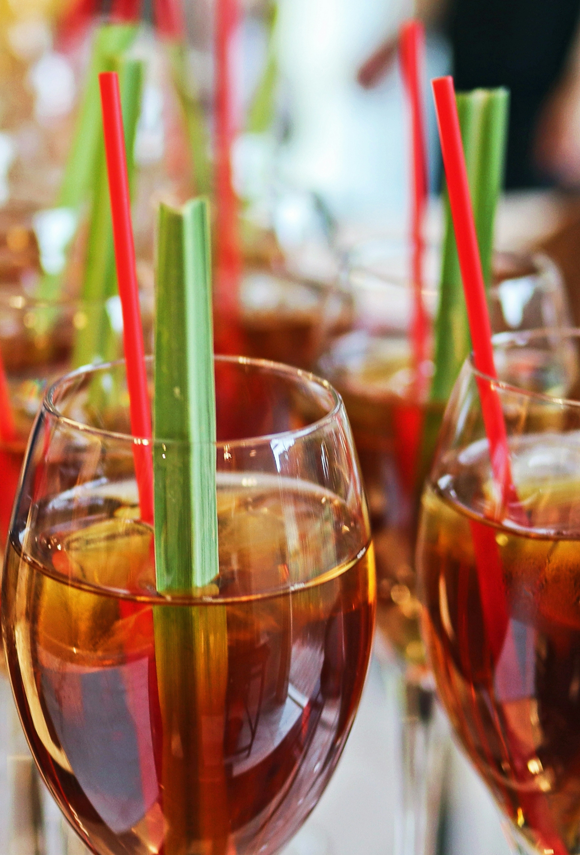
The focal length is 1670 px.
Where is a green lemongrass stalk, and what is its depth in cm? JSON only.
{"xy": [485, 202], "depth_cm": 43.6}
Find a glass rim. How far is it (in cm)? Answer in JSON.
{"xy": [220, 444], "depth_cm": 34.3}
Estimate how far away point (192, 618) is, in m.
0.348
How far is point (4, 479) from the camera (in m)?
0.458
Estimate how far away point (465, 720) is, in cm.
41.1
